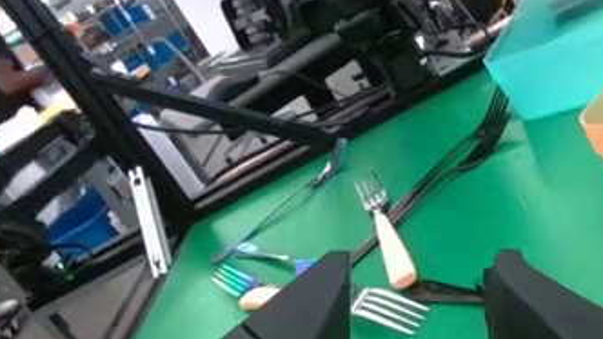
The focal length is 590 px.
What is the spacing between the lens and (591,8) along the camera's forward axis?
672 mm

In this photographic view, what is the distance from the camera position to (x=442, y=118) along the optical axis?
2.101ft

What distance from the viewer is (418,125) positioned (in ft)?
2.18

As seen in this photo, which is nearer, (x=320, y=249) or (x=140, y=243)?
(x=320, y=249)

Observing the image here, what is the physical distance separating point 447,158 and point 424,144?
0.07 metres

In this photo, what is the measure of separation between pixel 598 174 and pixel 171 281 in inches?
18.43

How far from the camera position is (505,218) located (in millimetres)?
408

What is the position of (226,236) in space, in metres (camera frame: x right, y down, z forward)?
(-0.088, 0.080, 0.716)

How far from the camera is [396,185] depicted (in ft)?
1.83

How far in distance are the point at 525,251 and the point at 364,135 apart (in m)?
0.39

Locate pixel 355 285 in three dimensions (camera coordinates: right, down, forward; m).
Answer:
(0.041, 0.087, 0.442)

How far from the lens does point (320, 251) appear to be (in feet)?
1.74

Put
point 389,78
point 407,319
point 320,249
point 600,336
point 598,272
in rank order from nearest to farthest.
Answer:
point 600,336, point 598,272, point 407,319, point 320,249, point 389,78

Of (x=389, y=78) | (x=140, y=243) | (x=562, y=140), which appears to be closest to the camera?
(x=562, y=140)

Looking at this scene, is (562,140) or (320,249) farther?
(320,249)

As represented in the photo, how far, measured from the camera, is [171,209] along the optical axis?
892mm

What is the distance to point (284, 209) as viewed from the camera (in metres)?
0.68

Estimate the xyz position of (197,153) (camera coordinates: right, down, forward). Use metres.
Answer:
(-0.166, -0.026, 0.979)

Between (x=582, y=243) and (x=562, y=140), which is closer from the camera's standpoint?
(x=582, y=243)

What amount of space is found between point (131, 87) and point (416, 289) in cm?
58.7

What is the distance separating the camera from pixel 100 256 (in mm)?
997

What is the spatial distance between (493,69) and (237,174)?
0.46m

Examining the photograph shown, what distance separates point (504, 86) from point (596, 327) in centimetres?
47.3
